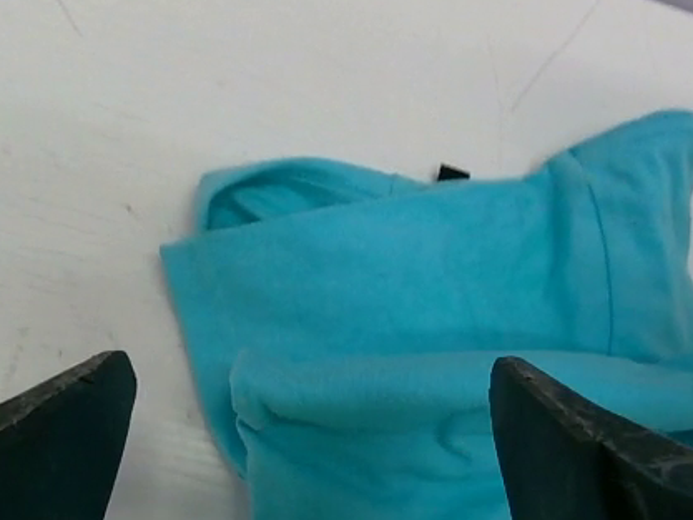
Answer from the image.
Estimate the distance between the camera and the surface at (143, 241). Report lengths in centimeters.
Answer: 25.2
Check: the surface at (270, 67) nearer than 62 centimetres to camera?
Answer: Yes.
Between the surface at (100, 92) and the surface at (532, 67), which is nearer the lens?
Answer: surface at (100, 92)
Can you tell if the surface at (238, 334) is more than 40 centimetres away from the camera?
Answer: No.
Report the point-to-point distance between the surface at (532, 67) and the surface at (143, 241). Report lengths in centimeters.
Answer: 20.1
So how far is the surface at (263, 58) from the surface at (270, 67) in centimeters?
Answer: 0.5
